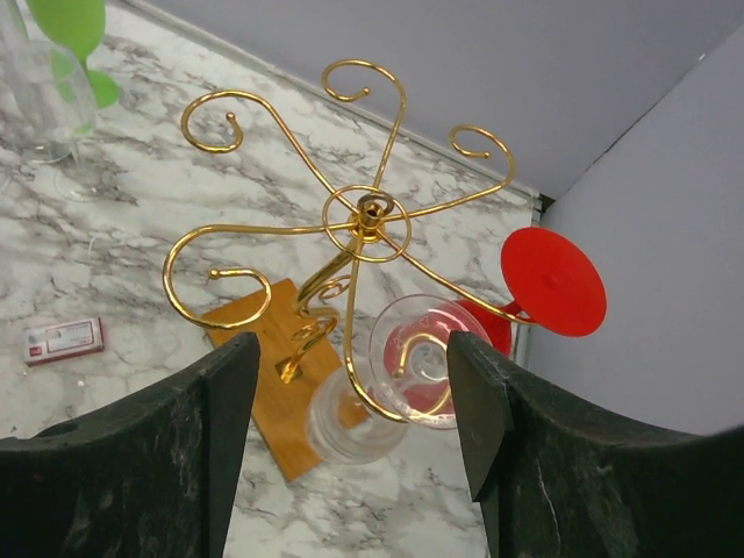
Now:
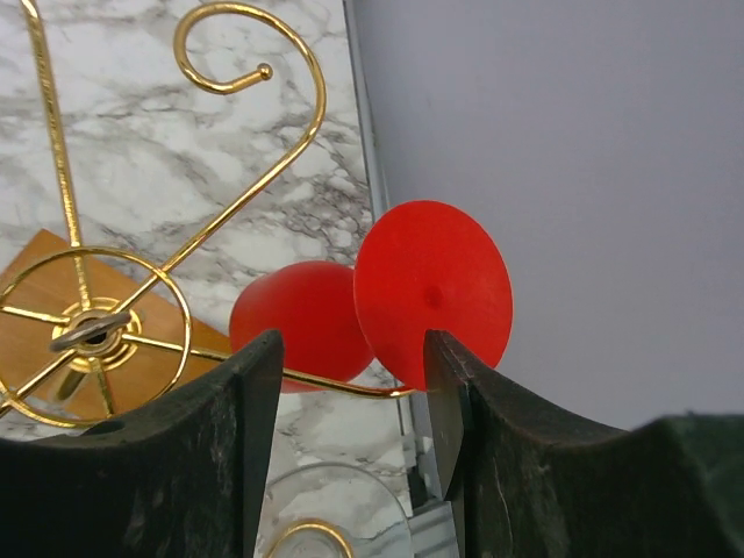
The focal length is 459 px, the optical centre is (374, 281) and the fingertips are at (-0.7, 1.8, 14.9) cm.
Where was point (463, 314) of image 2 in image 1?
[566, 297]
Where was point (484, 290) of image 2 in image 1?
[581, 282]
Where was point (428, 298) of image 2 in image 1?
[545, 281]
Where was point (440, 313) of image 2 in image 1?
[553, 291]
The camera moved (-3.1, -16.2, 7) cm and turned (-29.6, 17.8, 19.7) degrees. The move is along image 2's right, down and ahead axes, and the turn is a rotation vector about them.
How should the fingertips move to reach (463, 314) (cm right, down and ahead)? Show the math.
In image 1: (566, 297)
Lens distortion: small
With the camera's turn undone = (566, 297) rotated by (29.6, -17.8, -19.7) degrees = (380, 3)
Shift in y = 3 - 314 = -311 px
Pixels from centre = 3 - 281 = -278 px
Depth = (focal length * move down - pixels from centre * move ahead) / shift = (459 * (-16.2) - (-278) * 7) / (-311) = (-7435.8 - (-1946)) / (-311) = -5489.8 / (-311) = 17.7 cm
Right of the camera = (x - centre x) * depth / focal length = (463 - 374) * 17.7 / 459 = 3.4 cm
Down from the camera = (y - centre y) * depth / focal length = (314 - 281) * 17.7 / 459 = 1.3 cm
Offset = (right, down, depth) - fingertips = (3.4, 1.3, 17.7) - (-0.7, 1.8, 14.9) = (4.1, -0.5, 2.8) cm
Would the fingertips close on that exact spot? no
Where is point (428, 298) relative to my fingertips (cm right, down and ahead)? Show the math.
In image 1: (545, 281)
Lens distortion: small
With the camera's turn undone = (545, 281) rotated by (29.6, -17.8, -19.7) degrees = (355, -10)
Shift in y = -10 - 298 = -308 px
Pixels from centre = -10 - 281 = -291 px
Depth = (focal length * move down - pixels from centre * move ahead) / shift = (459 * (-16.2) - (-291) * 7) / (-308) = (-7435.8 - (-2037)) / (-308) = -5398.8 / (-308) = 17.5 cm
Right of the camera = (x - centre x) * depth / focal length = (428 - 374) * 17.5 / 459 = 2.1 cm
Down from the camera = (y - centre y) * depth / focal length = (298 - 281) * 17.5 / 459 = 0.6 cm
Offset = (right, down, depth) - fingertips = (2.1, 0.6, 17.5) - (-0.7, 1.8, 14.9) = (2.8, -1.2, 2.6) cm
Would the fingertips close on that exact spot? no
